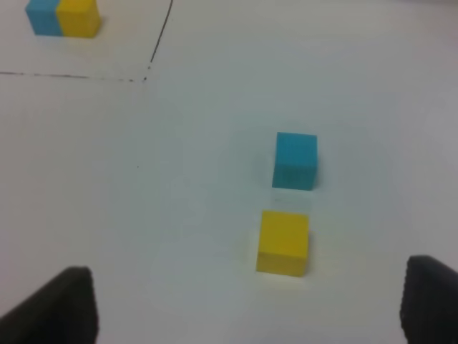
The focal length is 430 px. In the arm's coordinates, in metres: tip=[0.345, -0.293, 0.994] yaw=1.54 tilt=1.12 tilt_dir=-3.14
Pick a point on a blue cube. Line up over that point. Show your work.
Blue cube: at (295, 160)
Going straight down, the gripper lands: below the picture
Gap right in the picture ≈ 0.054 m
Gap up in the picture ≈ 0.219 m
Picture right, in the arm's axes = (cos(yaw), sin(yaw)) = (cos(1.54), sin(1.54)) = (0.031, 1.000)
Picture up, in the arm's axes = (-sin(yaw), cos(yaw)) = (-1.000, 0.031)
Move = gap right × picture right + gap up × picture up = 0.054 × (0.031, 1.000) + 0.219 × (-1.000, 0.031) = (-0.217, 0.061) m
New position = tip + move = (0.345, -0.293) + (-0.217, 0.061) = (0.128, -0.232) m
Length of the move = √((-0.217)² + 0.061²) = 0.225 m
Already lined up (within 0.02 m)? 0.225 ≥ 0.02, so no
